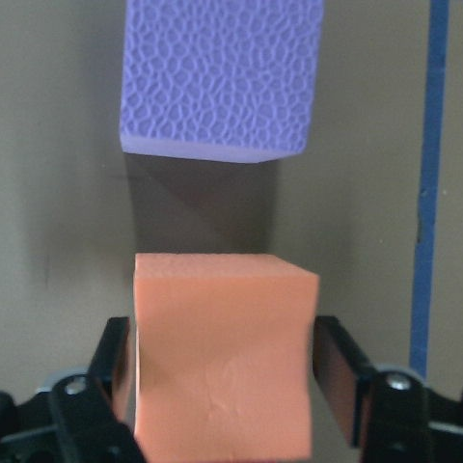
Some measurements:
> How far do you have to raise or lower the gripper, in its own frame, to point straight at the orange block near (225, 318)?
1.2 cm up
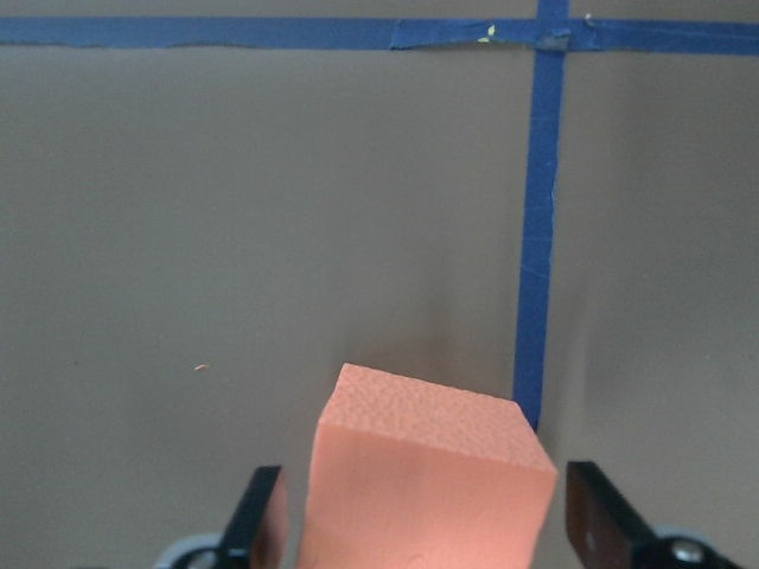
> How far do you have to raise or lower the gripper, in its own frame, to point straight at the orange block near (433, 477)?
1.7 cm up
